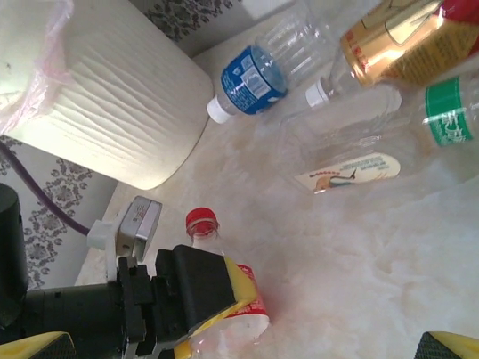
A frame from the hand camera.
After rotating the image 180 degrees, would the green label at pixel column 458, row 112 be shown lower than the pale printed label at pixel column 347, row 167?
yes

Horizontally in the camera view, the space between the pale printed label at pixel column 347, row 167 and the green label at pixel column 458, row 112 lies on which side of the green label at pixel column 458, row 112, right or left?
left

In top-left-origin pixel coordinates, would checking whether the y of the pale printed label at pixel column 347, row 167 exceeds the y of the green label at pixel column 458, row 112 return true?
yes

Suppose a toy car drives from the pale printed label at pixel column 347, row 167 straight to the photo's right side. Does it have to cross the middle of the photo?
no

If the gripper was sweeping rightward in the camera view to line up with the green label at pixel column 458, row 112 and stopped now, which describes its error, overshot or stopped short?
stopped short

